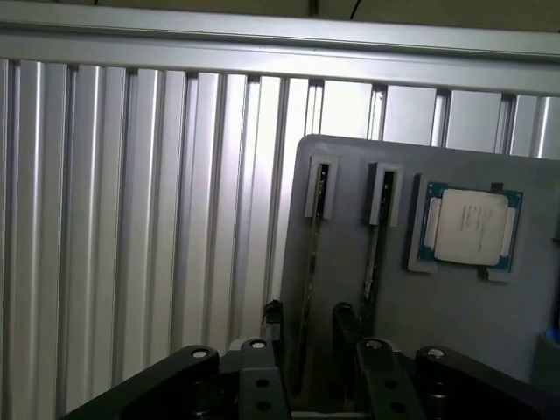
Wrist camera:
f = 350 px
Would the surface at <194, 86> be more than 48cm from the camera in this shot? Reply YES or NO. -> NO
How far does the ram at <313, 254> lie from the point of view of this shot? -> 20.6cm from the camera.
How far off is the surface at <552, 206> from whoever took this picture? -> Around 20.3cm.
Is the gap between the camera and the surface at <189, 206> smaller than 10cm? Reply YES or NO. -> NO
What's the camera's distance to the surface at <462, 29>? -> That's 20.9cm.
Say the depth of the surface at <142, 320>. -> That's 23.4cm.
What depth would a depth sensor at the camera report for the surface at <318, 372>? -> Somewhere near 21.8cm.
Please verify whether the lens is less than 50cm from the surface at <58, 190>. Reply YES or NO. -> YES
